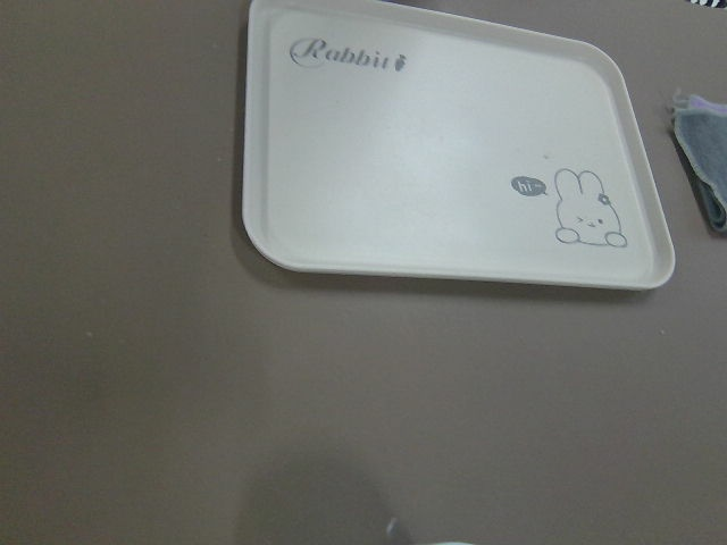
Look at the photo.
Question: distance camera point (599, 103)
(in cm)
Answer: 44.0 cm

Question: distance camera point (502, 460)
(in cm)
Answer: 30.7 cm

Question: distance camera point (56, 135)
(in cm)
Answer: 31.0 cm

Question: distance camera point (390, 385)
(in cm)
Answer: 30.7 cm

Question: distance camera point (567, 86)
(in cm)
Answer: 43.7 cm

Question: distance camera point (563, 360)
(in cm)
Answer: 34.2 cm

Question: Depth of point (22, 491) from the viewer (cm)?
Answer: 24.4 cm

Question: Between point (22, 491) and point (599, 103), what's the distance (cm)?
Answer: 47.3 cm

